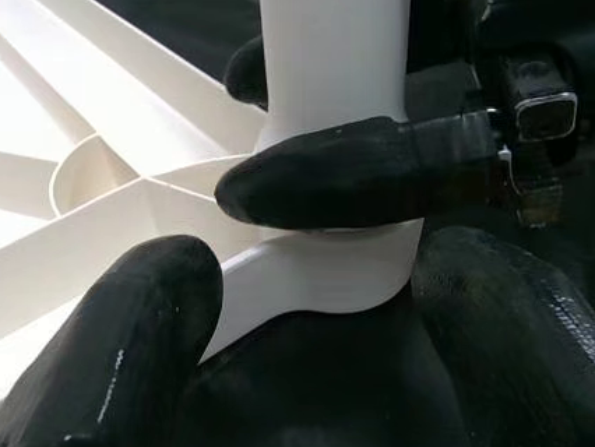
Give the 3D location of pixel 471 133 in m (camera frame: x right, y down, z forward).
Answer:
(0.037, -0.020, 0.125)

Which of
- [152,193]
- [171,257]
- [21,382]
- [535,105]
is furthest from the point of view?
[152,193]

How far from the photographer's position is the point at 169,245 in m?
0.092

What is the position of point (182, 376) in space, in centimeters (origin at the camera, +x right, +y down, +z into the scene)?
(-1.6, 2.1, 7.7)

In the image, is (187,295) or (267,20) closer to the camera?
(187,295)

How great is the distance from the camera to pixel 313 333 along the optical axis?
0.191m

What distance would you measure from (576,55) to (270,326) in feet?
0.392

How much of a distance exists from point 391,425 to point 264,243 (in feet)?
0.214

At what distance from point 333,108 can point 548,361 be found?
90mm

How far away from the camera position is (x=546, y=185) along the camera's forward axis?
0.130m

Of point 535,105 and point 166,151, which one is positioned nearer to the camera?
point 535,105

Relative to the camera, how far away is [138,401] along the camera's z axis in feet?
0.199

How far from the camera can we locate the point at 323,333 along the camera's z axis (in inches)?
7.51

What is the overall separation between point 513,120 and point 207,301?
78 mm

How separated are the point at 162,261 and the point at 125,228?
0.095 meters

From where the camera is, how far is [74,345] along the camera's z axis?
0.062 m

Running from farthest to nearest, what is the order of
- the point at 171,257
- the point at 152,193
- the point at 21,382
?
the point at 152,193 → the point at 171,257 → the point at 21,382

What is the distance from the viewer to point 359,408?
0.173 meters

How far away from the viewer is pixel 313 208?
0.432 ft

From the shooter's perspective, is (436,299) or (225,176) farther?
(225,176)

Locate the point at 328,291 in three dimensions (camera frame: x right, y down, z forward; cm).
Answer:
(1.0, 2.2, 18.4)

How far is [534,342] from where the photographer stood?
0.219 feet
